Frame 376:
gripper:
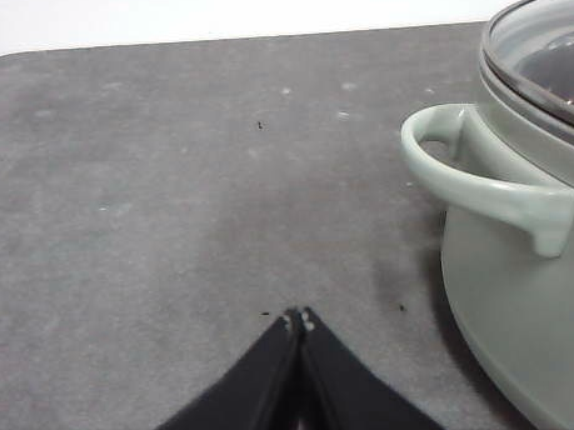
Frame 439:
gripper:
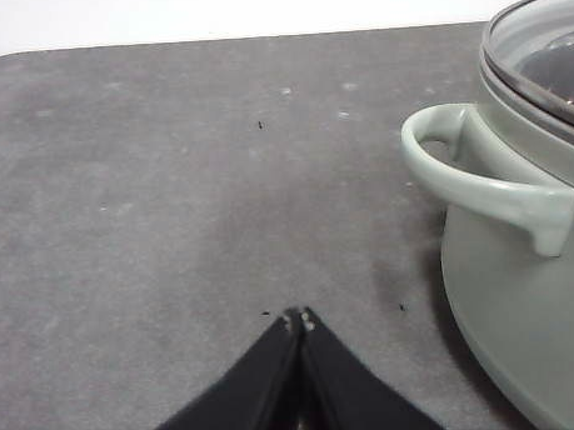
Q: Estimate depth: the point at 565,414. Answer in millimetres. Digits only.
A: 207
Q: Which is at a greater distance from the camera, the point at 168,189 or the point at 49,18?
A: point at 49,18
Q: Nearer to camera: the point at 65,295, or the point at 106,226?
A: point at 65,295
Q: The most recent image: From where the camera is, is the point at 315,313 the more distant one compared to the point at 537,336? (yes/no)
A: yes
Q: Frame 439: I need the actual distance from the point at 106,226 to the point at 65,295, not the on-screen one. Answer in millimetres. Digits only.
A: 68
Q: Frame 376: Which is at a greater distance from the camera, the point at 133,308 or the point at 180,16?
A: point at 180,16
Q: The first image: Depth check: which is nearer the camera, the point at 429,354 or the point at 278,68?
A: point at 429,354
